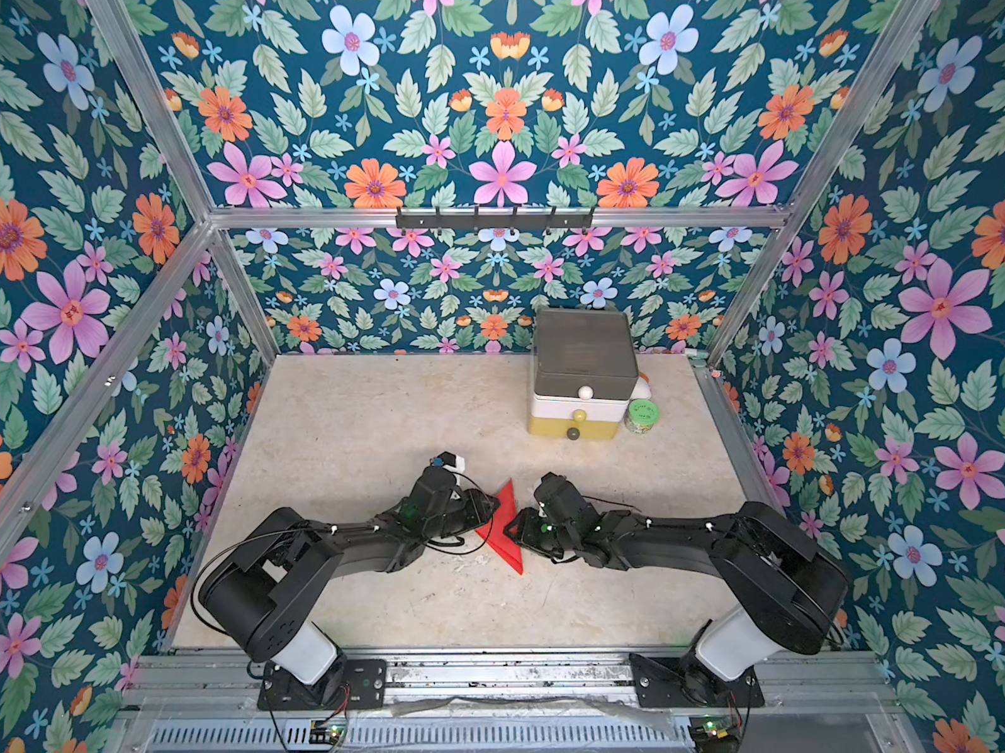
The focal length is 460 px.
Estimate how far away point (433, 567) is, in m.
0.876
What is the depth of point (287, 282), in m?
1.088
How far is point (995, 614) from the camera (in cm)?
60.2
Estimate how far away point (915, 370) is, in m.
0.713
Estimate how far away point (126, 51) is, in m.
0.721
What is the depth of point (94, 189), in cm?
69.5
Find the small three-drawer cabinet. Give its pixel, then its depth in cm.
(584, 369), 91.8 cm
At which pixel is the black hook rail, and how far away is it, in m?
(515, 219), 0.934 m
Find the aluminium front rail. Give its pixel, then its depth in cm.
(170, 689), 76.5 cm
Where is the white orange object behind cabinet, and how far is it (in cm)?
(643, 389), 110.4 cm
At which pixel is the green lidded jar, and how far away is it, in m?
(642, 415), 1.045 m
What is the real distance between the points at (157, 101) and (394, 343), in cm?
66.5
